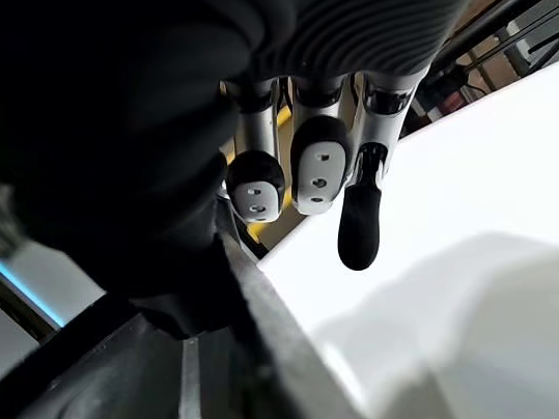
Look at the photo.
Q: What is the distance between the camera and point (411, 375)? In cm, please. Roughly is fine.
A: That's 15cm.
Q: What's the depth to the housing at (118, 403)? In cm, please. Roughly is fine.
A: The housing at (118, 403) sits about 5cm away.
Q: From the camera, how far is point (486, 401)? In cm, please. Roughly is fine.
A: That's 13cm.
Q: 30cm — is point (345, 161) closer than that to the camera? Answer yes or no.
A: yes
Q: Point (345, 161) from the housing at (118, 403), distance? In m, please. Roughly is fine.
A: ~0.10m
